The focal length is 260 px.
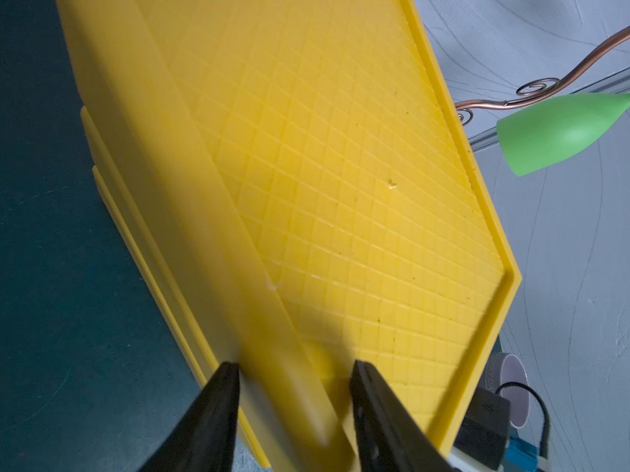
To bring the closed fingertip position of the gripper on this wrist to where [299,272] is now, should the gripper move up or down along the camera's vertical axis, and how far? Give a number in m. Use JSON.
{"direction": "up", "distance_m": 0.036}

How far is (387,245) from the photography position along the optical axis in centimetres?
11.9

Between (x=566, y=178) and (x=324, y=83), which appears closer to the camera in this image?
(x=324, y=83)

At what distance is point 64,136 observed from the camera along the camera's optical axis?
8.56 inches

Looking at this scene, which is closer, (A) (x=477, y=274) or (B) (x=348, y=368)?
(B) (x=348, y=368)

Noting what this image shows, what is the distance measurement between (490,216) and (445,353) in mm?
96

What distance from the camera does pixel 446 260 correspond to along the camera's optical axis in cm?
14.7

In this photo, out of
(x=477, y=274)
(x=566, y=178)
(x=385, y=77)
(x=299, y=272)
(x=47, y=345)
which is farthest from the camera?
(x=566, y=178)

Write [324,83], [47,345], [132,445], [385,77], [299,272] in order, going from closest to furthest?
[299,272], [324,83], [385,77], [47,345], [132,445]

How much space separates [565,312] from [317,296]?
29.05 inches

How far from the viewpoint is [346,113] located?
0.117 meters

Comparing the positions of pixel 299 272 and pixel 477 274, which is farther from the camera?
pixel 477 274

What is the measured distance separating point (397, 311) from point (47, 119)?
1.019 feet

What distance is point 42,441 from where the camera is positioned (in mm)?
187

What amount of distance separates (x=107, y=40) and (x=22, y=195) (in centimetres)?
23.0

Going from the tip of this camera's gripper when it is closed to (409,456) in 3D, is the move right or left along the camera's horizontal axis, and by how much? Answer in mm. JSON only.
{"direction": "right", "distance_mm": 26}

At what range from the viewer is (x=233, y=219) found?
69mm

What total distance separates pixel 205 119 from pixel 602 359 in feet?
2.626

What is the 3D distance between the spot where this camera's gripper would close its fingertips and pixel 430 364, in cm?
6.5

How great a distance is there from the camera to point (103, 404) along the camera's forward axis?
0.211 meters

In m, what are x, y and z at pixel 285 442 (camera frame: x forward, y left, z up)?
(0.081, 0.009, -0.059)

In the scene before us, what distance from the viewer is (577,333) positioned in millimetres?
580

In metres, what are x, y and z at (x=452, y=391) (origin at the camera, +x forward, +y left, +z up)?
(0.130, -0.064, -0.068)

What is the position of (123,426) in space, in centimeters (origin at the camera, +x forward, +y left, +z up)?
(21.7, 16.2, -15.1)

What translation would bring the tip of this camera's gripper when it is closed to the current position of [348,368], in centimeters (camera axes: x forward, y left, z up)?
(0.1, -1.8, 0.3)

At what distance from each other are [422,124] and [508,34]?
0.422 meters

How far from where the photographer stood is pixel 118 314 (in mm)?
224
